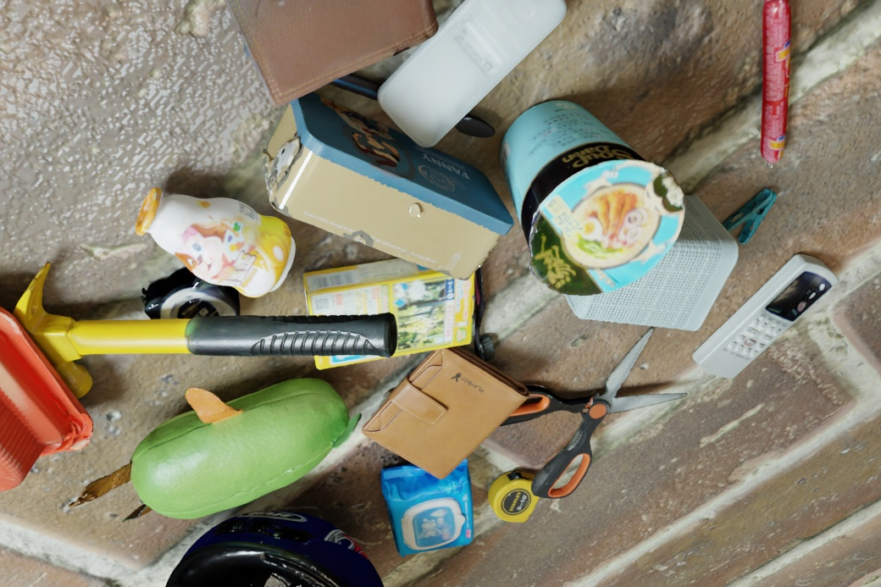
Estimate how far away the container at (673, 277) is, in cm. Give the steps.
Endpoints: (578, 317), (708, 208)
Real size ~ 14.0 cm
Size in the image = sqrt((708 - 578)**2 + (317 - 208)**2) = 170 px
Focal length ~ 780 px
Depth = focal length * real size / size in the image = 780 * 14.0 / 170 = 64.2 cm
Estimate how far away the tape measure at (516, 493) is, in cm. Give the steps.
Endpoints: (514, 470), (513, 522)
Real size ~ 6.0 cm
Size in the image = sqrt((514 - 513)**2 + (522 - 470)**2) = 52 px
Depth = focal length * real size / size in the image = 780 * 6.0 / 52 = 90.0 cm
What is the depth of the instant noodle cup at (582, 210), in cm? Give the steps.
Endpoints: (570, 100), (570, 295)
Real size ~ 14.0 cm
Size in the image = 295 - 100 = 195 px
Depth = focal length * real size / size in the image = 780 * 14.0 / 195 = 56.0 cm
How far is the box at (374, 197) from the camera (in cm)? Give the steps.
Endpoints: (269, 140), (496, 243)
Real size ~ 17.7 cm
Size in the image = sqrt((496 - 269)**2 + (243 - 140)**2) = 249 px
Depth = focal length * real size / size in the image = 780 * 17.7 / 249 = 55.4 cm
